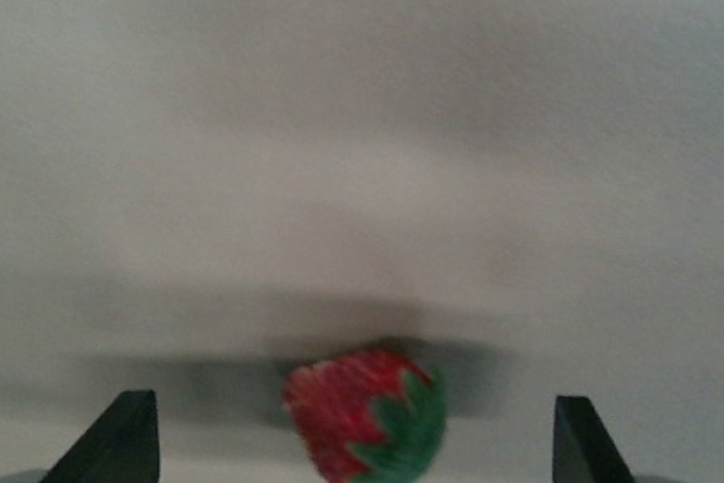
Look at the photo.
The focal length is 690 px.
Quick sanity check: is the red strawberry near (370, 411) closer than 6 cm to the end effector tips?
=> Yes
